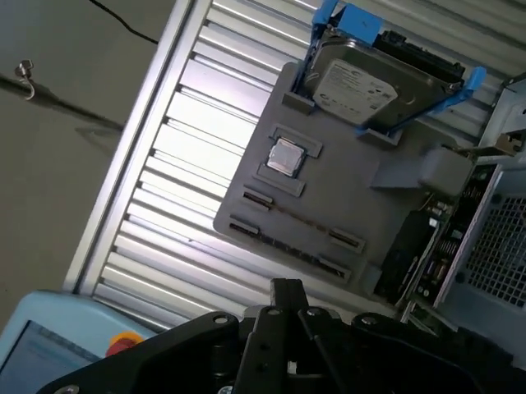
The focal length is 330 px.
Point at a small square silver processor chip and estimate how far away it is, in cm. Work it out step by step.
Location: (285, 156)
Edge pixels: (271, 150), (300, 164)
Size in pixels = √((300 - 271)² + (164 - 150)²) = 32 px
True size ≈ 3.5 cm
Distance from the camera = focal length · true size / size in pixels = 330 · 3.5 / 32 = 36.1 cm
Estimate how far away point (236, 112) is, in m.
0.367
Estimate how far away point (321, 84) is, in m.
0.294
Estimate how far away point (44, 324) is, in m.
0.340
